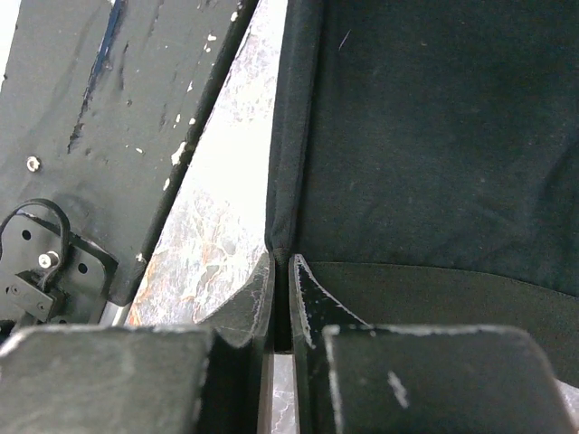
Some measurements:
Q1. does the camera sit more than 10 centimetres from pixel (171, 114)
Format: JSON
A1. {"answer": true}

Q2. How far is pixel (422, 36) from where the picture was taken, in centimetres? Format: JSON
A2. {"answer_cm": 14.3}

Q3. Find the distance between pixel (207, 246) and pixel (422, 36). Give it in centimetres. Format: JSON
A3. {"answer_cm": 14.1}

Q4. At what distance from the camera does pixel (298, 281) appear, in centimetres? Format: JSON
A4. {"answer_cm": 11.4}

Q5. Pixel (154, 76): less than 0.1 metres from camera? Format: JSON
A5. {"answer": false}

